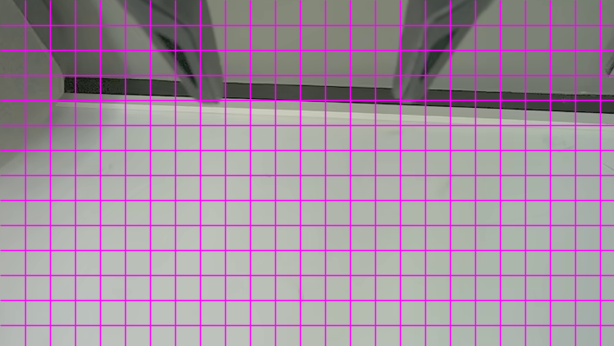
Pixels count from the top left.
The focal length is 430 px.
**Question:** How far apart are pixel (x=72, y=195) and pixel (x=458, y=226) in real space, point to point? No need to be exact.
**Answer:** 61 centimeters or so.

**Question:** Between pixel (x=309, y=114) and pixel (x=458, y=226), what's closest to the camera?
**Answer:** Pixel (x=458, y=226), by the look of it.

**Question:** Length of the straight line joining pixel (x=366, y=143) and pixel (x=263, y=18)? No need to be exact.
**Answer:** Somewhere around 26 centimeters.

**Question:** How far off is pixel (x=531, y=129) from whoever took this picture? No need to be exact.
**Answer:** Roughly 69 centimeters.

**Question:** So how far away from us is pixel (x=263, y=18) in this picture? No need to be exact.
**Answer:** The depth is 66 centimeters.

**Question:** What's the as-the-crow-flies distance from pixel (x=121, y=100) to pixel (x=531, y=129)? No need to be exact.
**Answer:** Best guess: 73 centimeters.

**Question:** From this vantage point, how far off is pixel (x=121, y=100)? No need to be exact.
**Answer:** I'd estimate 79 centimeters.

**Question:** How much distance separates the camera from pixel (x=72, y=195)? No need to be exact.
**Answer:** It's 71 centimeters away.

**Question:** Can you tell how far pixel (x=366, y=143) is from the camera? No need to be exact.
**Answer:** 70 centimeters from the camera.

